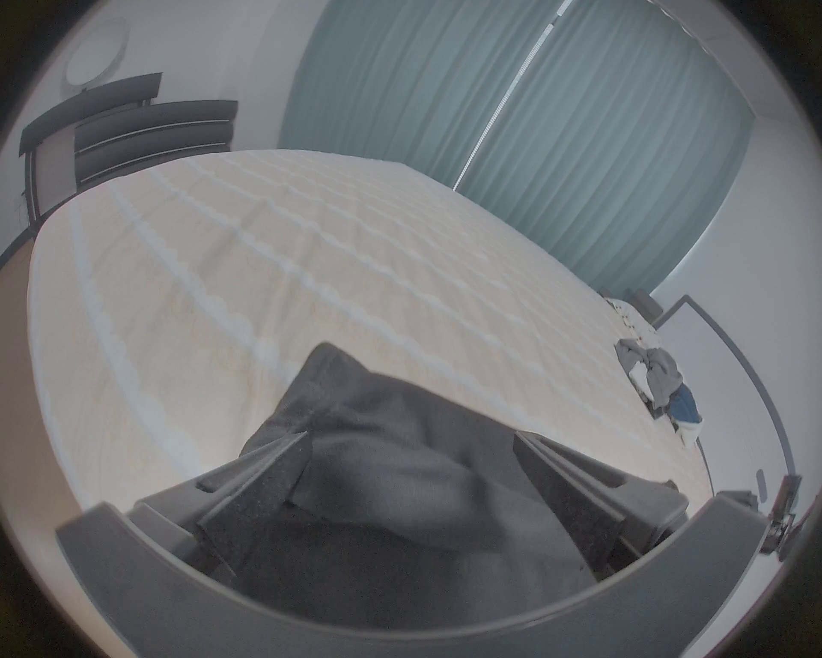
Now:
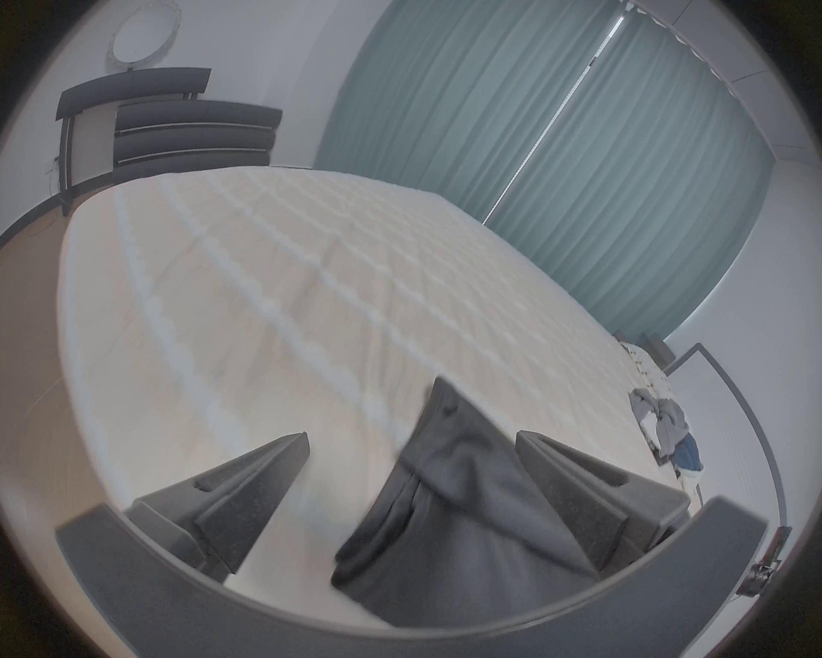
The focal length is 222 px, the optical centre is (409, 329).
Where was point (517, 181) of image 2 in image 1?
[485, 143]
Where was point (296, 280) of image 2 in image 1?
[212, 243]
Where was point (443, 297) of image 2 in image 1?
[379, 247]
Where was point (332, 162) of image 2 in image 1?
[294, 146]
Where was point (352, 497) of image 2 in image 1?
[225, 442]
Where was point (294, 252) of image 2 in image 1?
[217, 220]
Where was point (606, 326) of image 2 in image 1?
[589, 284]
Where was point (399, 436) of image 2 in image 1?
[290, 380]
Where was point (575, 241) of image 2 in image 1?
[550, 199]
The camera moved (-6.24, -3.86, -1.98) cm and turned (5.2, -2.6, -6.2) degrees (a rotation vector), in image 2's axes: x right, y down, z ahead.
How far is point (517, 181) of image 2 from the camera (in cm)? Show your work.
Same point in image 1: (485, 143)
Lens distortion: too large to triangulate
Estimated depth: about 118.2 cm
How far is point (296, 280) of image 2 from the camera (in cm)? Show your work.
Same point in image 1: (212, 243)
Lens distortion: too large to triangulate
Estimated depth: about 19.2 cm
